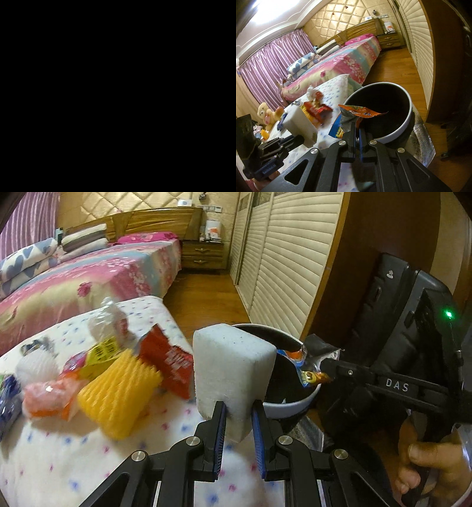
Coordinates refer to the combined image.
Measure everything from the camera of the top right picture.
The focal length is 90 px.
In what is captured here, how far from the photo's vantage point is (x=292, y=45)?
205.3 centimetres

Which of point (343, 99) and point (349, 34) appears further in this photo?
point (349, 34)

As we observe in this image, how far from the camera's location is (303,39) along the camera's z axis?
232.9 cm

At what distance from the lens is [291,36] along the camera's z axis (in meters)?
1.923

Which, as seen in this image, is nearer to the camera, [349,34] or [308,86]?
[308,86]

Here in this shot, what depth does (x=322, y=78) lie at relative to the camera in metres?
0.737

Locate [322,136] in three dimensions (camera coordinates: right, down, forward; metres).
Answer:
(-0.083, 0.086, 0.206)

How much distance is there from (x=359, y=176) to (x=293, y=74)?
205.8cm

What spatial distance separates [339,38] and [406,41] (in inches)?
72.58

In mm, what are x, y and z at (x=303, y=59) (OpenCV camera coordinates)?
(-1089, -893, 1529)

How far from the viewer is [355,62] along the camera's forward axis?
93.2 cm

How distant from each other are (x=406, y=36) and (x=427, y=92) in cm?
139.3

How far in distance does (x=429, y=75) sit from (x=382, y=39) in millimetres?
1801

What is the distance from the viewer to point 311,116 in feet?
0.770

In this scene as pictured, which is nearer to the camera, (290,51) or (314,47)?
(290,51)

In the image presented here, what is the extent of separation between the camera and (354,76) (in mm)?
858

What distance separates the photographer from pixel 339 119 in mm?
144
